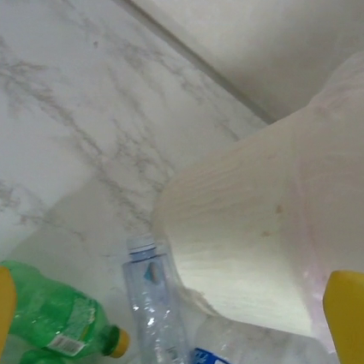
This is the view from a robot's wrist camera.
- How far must I translate sideways so my jaws align with the green bottle at <55, 316> (inches)?
= 4.1 to the left
- Moving forward 4 in along where it's aimed, does the hand stay short of the green bottle at <55, 316>?
= yes
- Self-check: in my camera frame, up or down to aim at the green bottle at <55, 316>?
= down
